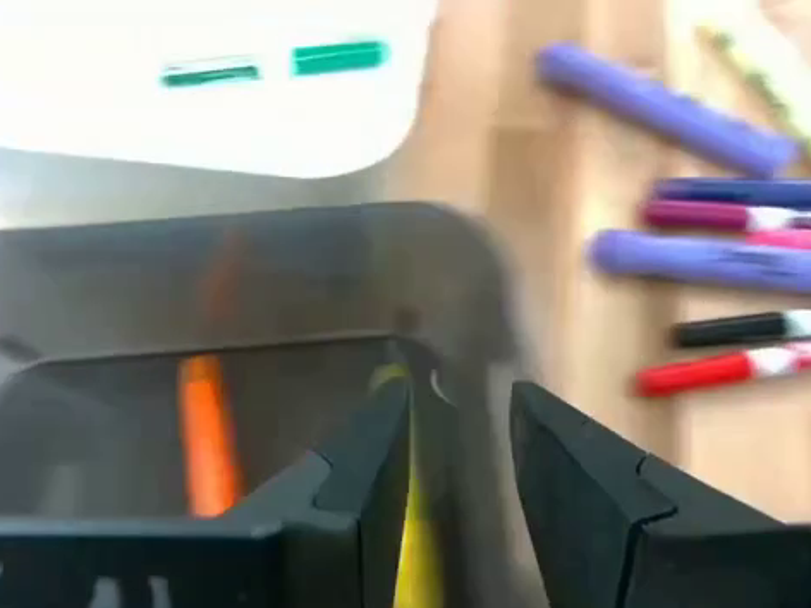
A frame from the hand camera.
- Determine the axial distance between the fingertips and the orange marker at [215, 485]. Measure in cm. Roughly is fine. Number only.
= 6
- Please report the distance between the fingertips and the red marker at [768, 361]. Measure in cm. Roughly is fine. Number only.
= 16
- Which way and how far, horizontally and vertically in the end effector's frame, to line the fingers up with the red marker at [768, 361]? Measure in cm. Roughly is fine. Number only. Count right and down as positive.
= (12, 4)
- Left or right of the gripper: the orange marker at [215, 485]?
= left
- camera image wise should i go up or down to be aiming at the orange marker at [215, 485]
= down
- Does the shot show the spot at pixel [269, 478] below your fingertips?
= yes
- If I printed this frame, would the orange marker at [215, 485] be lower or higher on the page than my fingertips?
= lower
